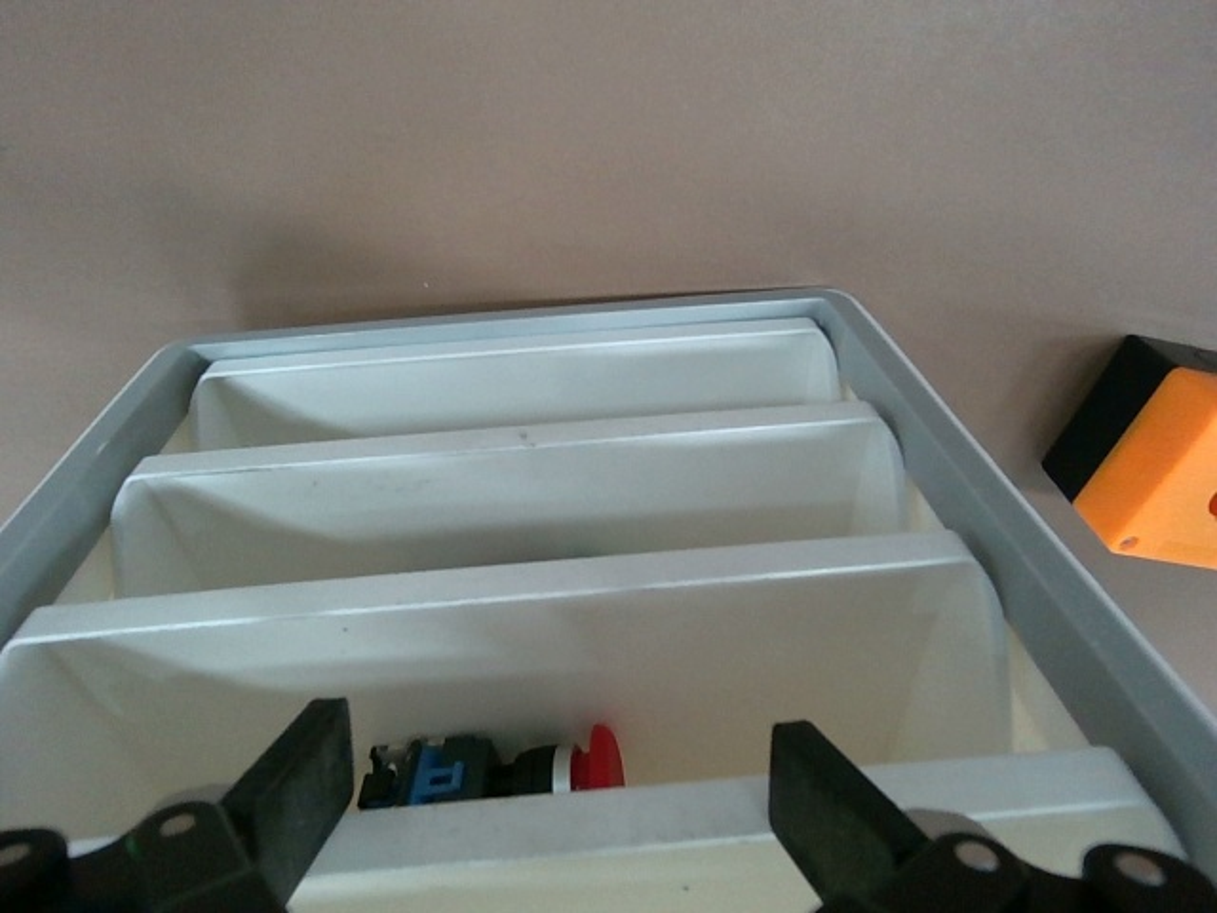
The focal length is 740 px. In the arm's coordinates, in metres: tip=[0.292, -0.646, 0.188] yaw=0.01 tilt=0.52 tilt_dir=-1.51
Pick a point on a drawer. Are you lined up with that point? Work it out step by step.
Drawer: pixel (573, 837)
Going straight down, the gripper lands at: (568, 743)
Offset right in the image ≈ 0.001 m
Offset up in the image ≈ 0.002 m
Image right, in the arm's axes = (cos(yaw), sin(yaw)) = (cos(0.01), sin(0.01)) = (1.000, 0.010)
Image up, in the arm's axes = (-sin(yaw), cos(yaw)) = (-0.010, 1.000)
Move = offset right × image right + offset up × image up = 0.001 × (1.000, 0.010) + 0.002 × (-0.010, 1.000) = (0.001, 0.002) m
New position = tip + move = (0.292, -0.646) + (0.001, 0.002) = (0.293, -0.644) m
Distance to move = √(0.001² + 0.002²) = 0.002 m
Lined up (within 0.02 m)? 0.002 < 0.02, so yes
